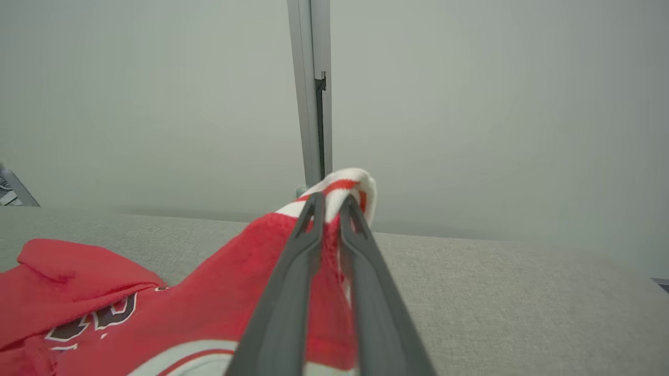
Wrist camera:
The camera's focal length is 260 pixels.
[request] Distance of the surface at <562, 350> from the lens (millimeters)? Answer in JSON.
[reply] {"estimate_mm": 206}
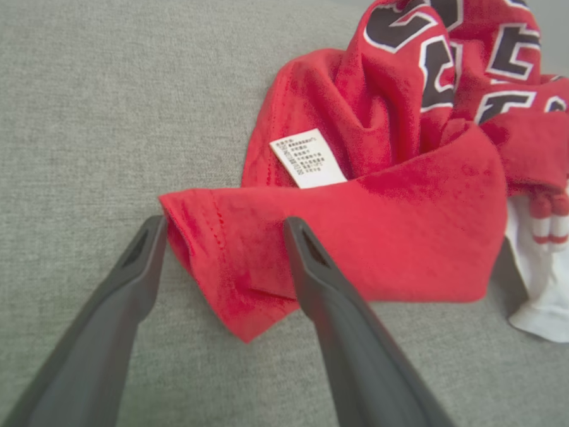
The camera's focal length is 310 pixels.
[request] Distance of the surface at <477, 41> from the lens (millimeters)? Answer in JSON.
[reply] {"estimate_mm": 183}
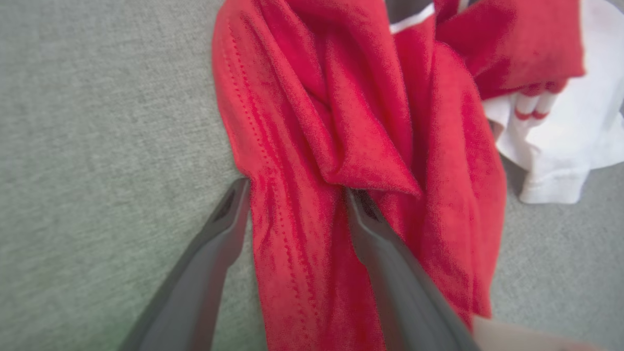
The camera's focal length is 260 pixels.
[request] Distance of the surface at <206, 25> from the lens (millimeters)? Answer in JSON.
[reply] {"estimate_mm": 103}
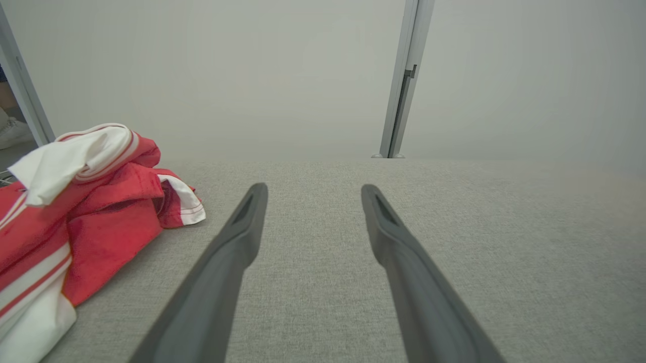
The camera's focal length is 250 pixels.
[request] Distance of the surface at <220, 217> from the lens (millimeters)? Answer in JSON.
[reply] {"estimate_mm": 287}
